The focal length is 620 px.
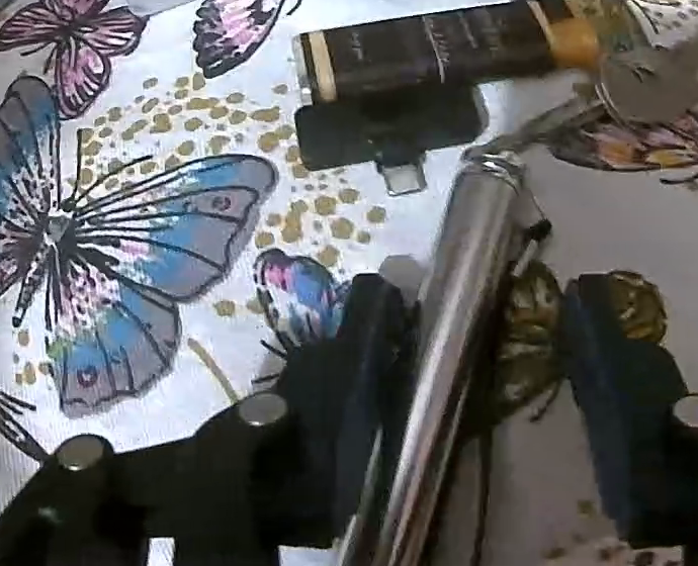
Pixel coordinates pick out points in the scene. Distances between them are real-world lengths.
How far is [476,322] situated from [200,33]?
4.29 inches

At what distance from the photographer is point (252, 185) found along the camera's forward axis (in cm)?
14.2

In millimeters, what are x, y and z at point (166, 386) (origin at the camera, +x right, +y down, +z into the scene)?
(-39, 23, 126)

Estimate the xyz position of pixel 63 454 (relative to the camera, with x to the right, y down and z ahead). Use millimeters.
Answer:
(-41, 26, 79)

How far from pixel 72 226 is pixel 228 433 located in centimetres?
8.1

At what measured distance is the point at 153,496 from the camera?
0.255 feet

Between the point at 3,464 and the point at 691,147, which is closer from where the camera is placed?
the point at 3,464

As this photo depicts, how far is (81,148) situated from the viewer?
0.15 m

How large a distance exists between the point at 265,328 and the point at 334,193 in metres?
0.04

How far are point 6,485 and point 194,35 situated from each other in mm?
125

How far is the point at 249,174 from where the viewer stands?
0.470 ft

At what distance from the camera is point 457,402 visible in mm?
111

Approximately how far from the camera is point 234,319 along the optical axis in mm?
131

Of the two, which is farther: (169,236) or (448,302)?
(169,236)

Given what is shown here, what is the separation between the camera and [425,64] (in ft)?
0.47

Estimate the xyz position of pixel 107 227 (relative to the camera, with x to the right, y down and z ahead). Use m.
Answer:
(-0.057, -0.010, 0.139)

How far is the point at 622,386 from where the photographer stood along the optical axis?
0.09m

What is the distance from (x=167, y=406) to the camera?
12.5 centimetres

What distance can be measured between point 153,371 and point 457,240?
0.07m

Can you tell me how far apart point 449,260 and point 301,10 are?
8.8 cm
